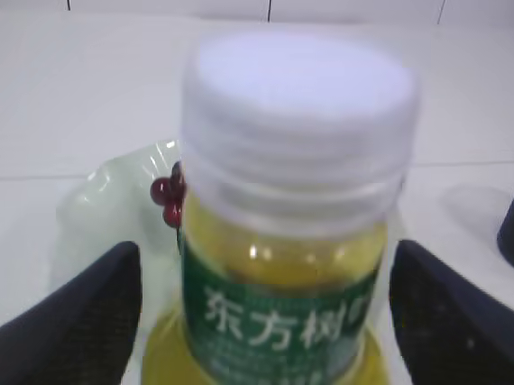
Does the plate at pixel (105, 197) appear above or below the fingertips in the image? above
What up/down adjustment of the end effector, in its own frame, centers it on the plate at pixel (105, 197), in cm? 6.2 cm down
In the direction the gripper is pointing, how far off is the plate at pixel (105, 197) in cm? about 17.0 cm
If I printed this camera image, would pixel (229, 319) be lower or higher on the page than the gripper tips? lower
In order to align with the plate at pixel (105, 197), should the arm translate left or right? left
